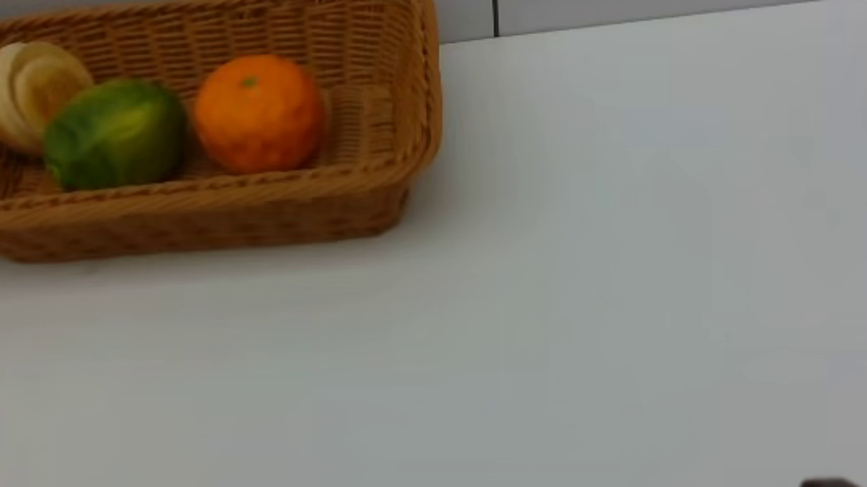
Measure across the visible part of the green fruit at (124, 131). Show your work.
Real size ≈ 7.6 cm
Endpoints: (43, 141), (185, 125)
Apparent size = √((185 − 43)² + (141 − 125)²) = 143 px
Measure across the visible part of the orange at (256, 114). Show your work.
Real size ≈ 7.5 cm
Endpoints: (193, 114), (327, 114)
Apparent size = 327 − 193 = 134 px
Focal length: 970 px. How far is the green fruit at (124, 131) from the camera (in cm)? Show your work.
Distance = focal length × real size ÷ apparent size = 970 × 7.6 ÷ 143 = 51.6 cm
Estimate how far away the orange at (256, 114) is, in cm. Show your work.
Distance = focal length × real size ÷ apparent size = 970 × 7.5 ÷ 134 = 54.3 cm
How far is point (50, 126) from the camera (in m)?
0.526
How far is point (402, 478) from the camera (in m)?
0.432
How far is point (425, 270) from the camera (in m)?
0.518
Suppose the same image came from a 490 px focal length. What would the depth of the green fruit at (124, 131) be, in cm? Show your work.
Distance = focal length × real size ÷ apparent size = 490 × 7.6 ÷ 143 = 26.0 cm
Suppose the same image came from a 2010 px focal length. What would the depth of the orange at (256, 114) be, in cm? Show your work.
Distance = focal length × real size ÷ apparent size = 2010 × 7.5 ÷ 134 = 112.5 cm
